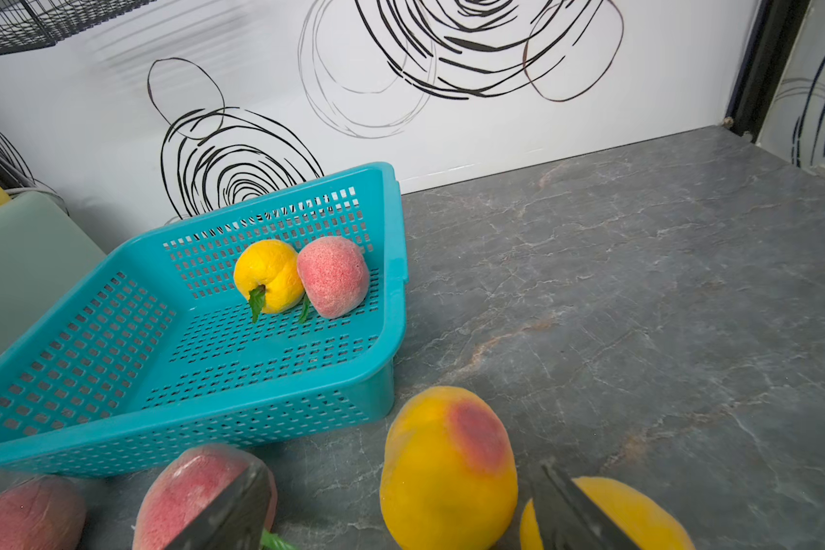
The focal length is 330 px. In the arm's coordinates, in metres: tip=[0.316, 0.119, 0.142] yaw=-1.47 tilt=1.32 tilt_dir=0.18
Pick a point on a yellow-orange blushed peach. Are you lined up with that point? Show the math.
Yellow-orange blushed peach: pixel (450, 467)
Spot straight below the gripper: (460, 517)
Error right in the image ≈ -0.001 m
Error up in the image ≈ 0.016 m
Image right, in the arm's axes = (cos(yaw), sin(yaw)) = (cos(-1.47), sin(-1.47)) = (0.101, -0.995)
Image up, in the arm's axes = (-sin(yaw), cos(yaw)) = (0.995, 0.101)
Move = error right × image right + error up × image up = -0.001 × (0.101, -0.995) + 0.016 × (0.995, 0.101) = (0.016, 0.003) m
New position = tip + move = (0.316, 0.119) + (0.016, 0.003) = (0.332, 0.122) m
Distance to move = √(0.016² + 0.003²) = 0.016 m
Lined up (within 0.02 m)? 0.016 < 0.02, so yes
